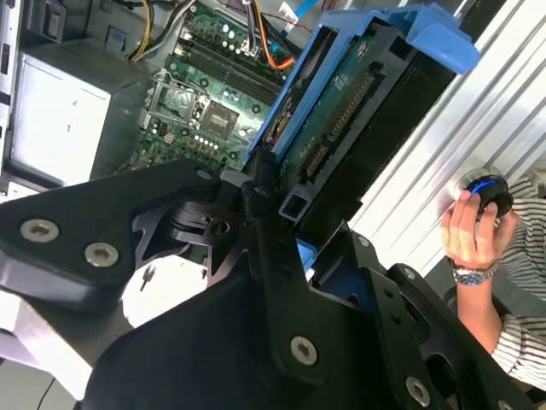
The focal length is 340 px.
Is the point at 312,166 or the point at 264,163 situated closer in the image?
the point at 312,166

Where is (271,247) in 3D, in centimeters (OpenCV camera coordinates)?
(0.0, 1.1, 8.7)

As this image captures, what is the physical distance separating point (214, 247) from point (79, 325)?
50 millimetres

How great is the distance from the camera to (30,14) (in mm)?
277

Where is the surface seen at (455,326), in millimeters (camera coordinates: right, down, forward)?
(54, 36, 98)

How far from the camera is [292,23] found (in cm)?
35.9

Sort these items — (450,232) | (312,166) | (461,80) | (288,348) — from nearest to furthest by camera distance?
(288,348), (312,166), (461,80), (450,232)

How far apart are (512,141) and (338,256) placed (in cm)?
49.9

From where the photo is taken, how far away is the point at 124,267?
0.07 metres

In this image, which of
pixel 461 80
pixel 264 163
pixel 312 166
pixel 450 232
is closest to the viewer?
pixel 312 166

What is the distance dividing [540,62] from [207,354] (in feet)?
1.83

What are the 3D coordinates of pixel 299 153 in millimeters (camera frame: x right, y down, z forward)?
(11, -20, 133)

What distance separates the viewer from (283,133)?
0.16 metres

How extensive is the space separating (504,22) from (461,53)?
43.3 centimetres

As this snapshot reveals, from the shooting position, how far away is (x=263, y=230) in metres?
0.09

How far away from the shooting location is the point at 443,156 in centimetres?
50.2

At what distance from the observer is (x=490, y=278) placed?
0.57 meters

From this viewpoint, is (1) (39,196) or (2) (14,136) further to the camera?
(2) (14,136)

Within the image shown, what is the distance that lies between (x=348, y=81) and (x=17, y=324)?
0.372 feet

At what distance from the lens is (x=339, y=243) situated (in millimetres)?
126

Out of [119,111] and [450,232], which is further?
[450,232]

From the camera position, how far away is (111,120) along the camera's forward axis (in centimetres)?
34.2

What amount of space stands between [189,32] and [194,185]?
0.38 metres
